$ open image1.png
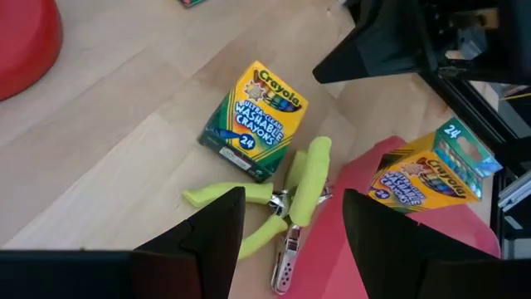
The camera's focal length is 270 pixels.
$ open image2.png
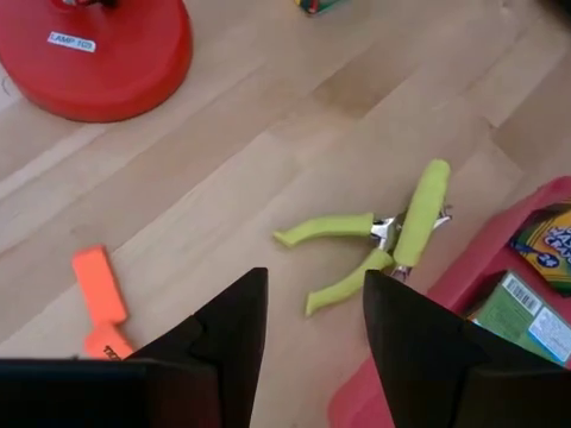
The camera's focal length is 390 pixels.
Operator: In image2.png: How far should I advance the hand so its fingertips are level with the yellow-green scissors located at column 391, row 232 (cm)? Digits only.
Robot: 17.3
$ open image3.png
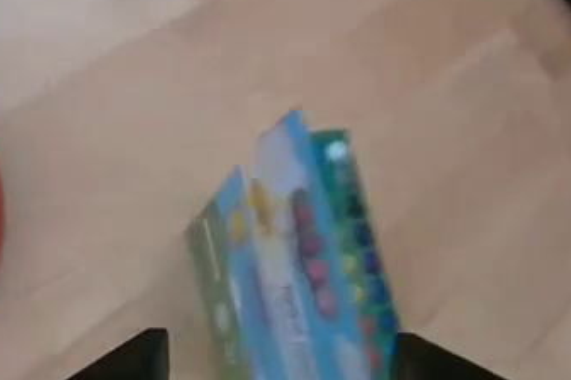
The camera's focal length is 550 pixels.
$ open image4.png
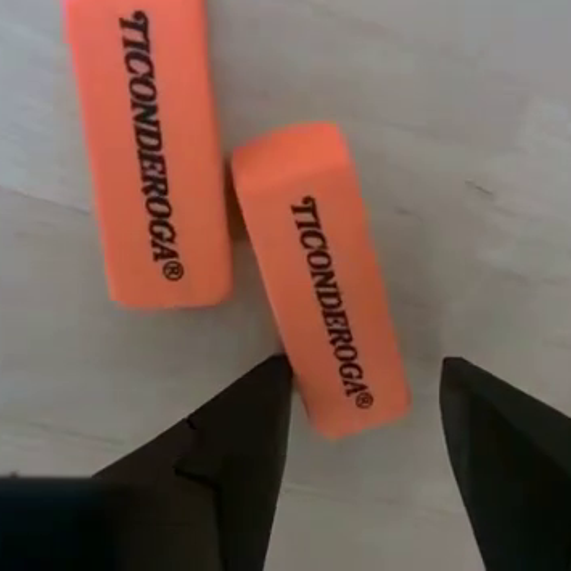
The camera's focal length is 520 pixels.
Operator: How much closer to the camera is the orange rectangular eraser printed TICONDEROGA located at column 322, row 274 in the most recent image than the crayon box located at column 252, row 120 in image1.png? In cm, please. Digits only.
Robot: 16.5
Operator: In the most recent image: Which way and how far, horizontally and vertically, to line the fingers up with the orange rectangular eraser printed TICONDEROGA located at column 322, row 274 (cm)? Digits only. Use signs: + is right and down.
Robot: -0.9, -2.8
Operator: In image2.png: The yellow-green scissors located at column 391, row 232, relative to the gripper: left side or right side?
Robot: right
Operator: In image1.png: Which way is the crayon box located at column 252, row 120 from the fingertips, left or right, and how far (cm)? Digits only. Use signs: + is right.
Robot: -2.5
